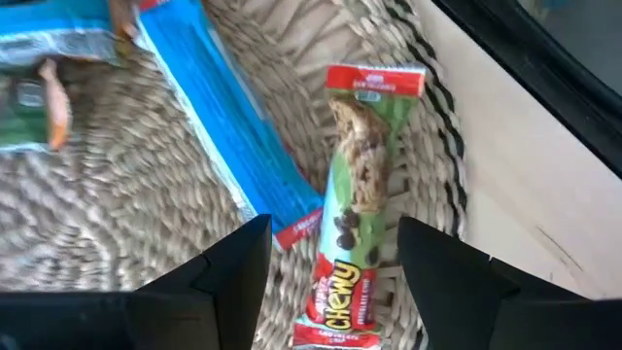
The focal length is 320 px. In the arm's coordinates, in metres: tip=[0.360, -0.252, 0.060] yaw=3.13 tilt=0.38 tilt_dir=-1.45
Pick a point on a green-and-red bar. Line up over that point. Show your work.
Green-and-red bar: pixel (352, 216)
Where the gripper would land: (340, 224)
Gap right in the image ≈ 0.005 m
Gap up in the image ≈ 0.004 m
Image right, in the arm's axes = (cos(yaw), sin(yaw)) = (cos(3.13), sin(3.13)) = (-1.000, 0.012)
Image up, in the arm's axes = (-sin(yaw), cos(yaw)) = (-0.012, -1.000)
Move = gap right × image right + gap up × image up = 0.005 × (-1.000, 0.012) + 0.004 × (-0.012, -1.000) = (-0.005, -0.004) m
New position = tip + move = (0.360, -0.252) + (-0.005, -0.004) = (0.355, -0.256) m
Length of the move = √((-0.005)² + (-0.004)²) = 0.006 m
Already lined up (within 0.02 m)? 0.006 < 0.02, so yes
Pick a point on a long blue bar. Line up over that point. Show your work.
Long blue bar: pixel (216, 111)
Where the gripper would land: (340, 224)
Gap right in the image ≈ -0.053 m
Gap up in the image ≈ 0.048 m
Image right, in the arm's axes = (cos(yaw), sin(yaw)) = (cos(3.13), sin(3.13)) = (-1.000, 0.012)
Image up, in the arm's axes = (-sin(yaw), cos(yaw)) = (-0.012, -1.000)
Move = gap right × image right + gap up × image up = -0.053 × (-1.000, 0.012) + 0.048 × (-0.012, -1.000) = (0.052, -0.049) m
New position = tip + move = (0.360, -0.252) + (0.052, -0.049) = (0.412, -0.301) m
Length of the move = √(0.052² + (-0.049)²) = 0.071 m
Already lined up (within 0.02 m)? 0.071 ≥ 0.02, so no
